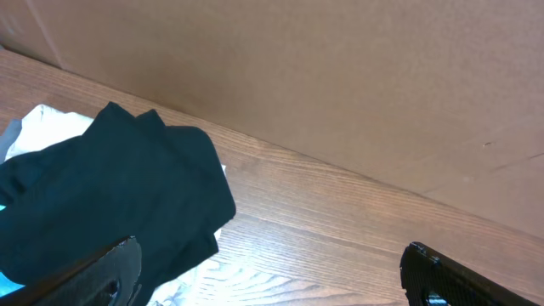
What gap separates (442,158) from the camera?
524 mm

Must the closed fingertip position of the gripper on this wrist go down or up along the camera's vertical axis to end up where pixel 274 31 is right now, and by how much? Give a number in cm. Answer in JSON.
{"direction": "up", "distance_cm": 18.3}

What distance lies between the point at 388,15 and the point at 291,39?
0.111m

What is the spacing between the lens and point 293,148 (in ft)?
1.935

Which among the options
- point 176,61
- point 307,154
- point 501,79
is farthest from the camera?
point 307,154

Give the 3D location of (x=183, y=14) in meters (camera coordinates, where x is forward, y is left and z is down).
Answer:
(0.336, 0.111, -0.171)

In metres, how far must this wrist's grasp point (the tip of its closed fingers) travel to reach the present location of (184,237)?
0.244

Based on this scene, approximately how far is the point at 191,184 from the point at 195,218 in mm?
41

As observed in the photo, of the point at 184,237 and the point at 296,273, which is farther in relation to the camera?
the point at 296,273

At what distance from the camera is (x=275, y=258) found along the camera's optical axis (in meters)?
0.490

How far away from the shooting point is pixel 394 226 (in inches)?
24.56

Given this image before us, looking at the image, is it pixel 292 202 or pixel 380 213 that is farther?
pixel 380 213

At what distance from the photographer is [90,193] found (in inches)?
10.64

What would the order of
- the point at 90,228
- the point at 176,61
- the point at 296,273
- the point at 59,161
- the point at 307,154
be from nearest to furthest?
the point at 90,228
the point at 59,161
the point at 176,61
the point at 296,273
the point at 307,154

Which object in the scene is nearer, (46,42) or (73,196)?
(73,196)

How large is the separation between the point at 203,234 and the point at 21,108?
37.2cm

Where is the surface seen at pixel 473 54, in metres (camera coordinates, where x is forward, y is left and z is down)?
(0.318, -0.233, -0.115)

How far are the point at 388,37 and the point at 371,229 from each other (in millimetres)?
416

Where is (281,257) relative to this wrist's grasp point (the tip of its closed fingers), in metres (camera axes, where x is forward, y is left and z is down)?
(0.401, -0.016, 0.152)

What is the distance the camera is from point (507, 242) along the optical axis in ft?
2.460

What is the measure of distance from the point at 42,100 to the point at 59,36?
0.116 meters

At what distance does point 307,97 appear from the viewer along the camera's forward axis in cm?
43.4

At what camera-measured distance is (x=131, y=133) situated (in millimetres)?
306

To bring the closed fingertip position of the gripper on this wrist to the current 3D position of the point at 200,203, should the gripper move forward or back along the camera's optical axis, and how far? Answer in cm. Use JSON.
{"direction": "forward", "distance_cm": 23.0}

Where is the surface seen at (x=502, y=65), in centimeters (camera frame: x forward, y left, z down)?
(32.3, -27.2, -10.4)

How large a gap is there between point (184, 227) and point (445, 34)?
361 millimetres

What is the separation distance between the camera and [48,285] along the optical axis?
0.197ft
